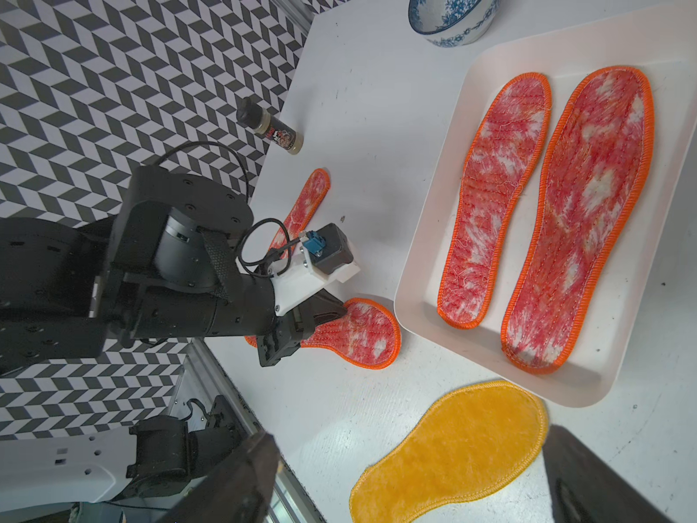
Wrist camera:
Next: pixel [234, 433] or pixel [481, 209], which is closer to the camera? Pixel [481, 209].
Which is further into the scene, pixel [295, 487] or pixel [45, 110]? Pixel [45, 110].
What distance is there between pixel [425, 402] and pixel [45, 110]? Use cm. 66.0 cm.
